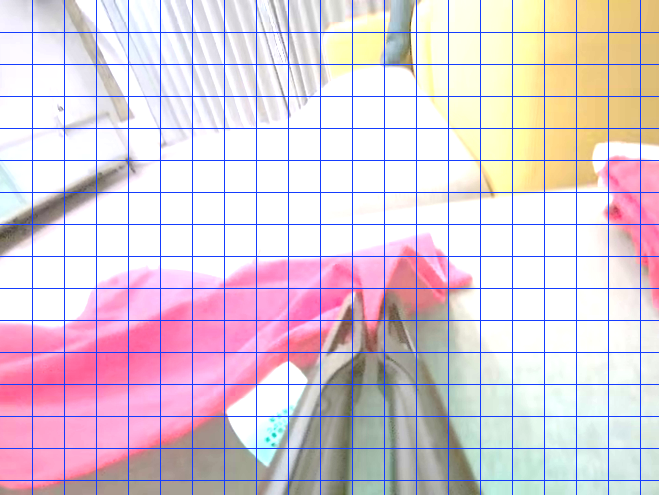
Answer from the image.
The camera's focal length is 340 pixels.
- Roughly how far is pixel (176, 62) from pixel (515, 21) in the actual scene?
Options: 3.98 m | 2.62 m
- 3.98 m
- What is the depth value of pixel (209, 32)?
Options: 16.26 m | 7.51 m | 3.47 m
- 3.47 m
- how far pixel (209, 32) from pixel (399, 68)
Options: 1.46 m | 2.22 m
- 2.22 m
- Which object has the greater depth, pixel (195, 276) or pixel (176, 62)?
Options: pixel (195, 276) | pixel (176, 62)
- pixel (176, 62)
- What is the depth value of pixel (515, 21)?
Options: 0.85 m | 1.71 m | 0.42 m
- 0.42 m
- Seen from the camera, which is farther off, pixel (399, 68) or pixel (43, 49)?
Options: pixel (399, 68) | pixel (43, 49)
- pixel (43, 49)
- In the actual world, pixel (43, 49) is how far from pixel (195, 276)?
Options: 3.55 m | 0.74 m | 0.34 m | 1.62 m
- 3.55 m
